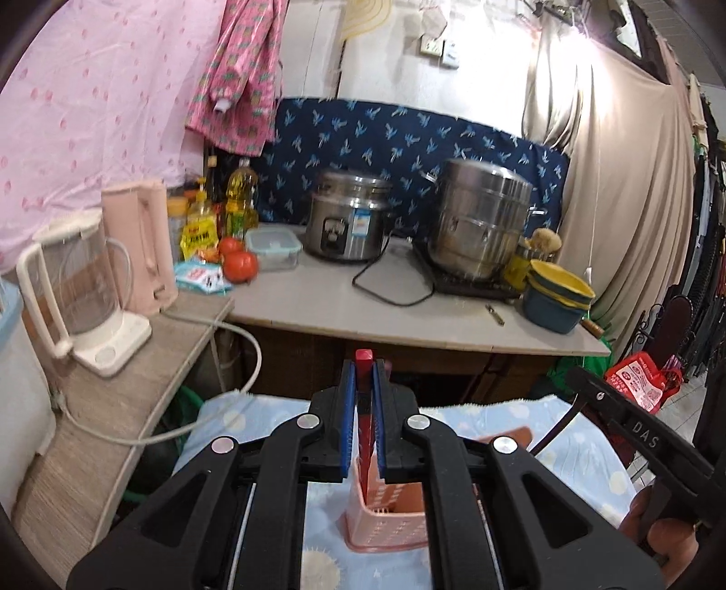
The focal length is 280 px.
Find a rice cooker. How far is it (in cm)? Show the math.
Location: (346, 218)
Edges: (343, 262), (359, 173)
Span in the image = √((359 − 343)² + (262 − 173)²) = 90 px
Physical span ≈ 25.4 cm
Depth = focal length × physical span ÷ span in the image = 280 × 25.4 ÷ 90 = 79.0 cm
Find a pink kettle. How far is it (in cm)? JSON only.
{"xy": [145, 245], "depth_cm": 35.8}
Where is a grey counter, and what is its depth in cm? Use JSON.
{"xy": [363, 312], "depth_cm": 60.7}
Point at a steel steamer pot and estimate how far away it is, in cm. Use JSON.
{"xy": [480, 223], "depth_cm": 65.0}
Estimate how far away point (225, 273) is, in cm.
60.1
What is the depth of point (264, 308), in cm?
55.9
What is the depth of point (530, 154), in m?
0.862
